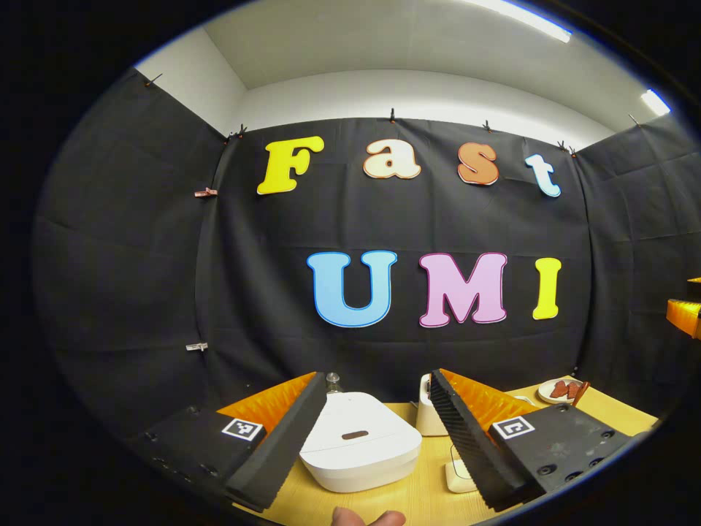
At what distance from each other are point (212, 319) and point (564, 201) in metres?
1.68

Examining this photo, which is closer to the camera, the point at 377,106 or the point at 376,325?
the point at 376,325

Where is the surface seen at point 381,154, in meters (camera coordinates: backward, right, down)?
(-0.859, 0.117, -0.506)

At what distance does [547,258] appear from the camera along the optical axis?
0.70m

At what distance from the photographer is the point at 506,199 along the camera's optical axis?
0.77 metres

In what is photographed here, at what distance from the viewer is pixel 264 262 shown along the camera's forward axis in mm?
856

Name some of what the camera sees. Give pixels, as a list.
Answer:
- white rice cooker (358,443)

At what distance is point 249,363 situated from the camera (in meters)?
0.83

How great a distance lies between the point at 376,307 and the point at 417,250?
27.4cm

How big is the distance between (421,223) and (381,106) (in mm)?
731

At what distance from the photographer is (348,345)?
2.639 feet

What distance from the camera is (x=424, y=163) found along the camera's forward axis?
2.719ft

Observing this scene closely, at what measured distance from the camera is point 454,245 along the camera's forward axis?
2.613ft

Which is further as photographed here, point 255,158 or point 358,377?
point 255,158

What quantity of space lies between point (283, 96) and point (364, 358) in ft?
5.12

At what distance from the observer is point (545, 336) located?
0.64 meters

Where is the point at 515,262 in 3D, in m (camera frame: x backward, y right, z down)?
(-0.729, 0.626, -0.003)
